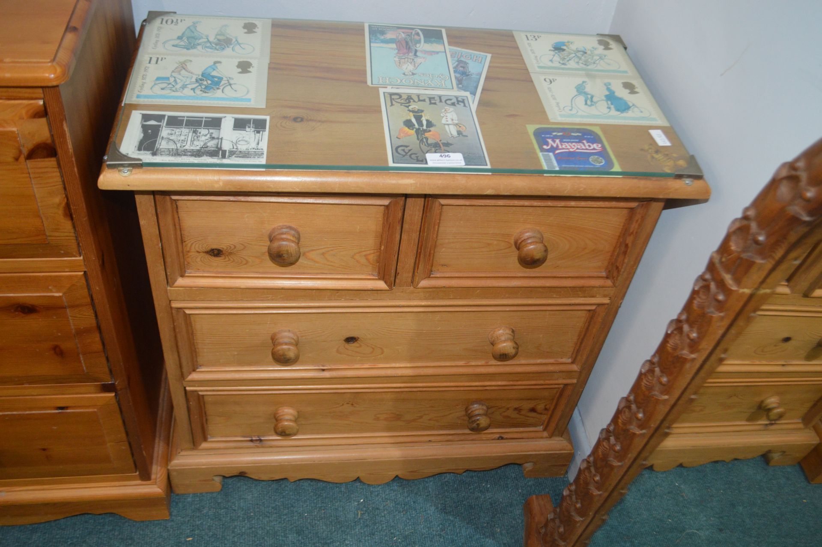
What's the biggest dimension of the wooden drawer at <383, 335>? No need to be exact.

around 485 mm

Give the true size of the glass top panel at <353, 110> along its longest axis. No need to be exact.

Somewhere around 571 mm.

What's the camera's distance to the pine chest of drawers at <383, 285>? No need to be exact.

Maybe 970 mm.

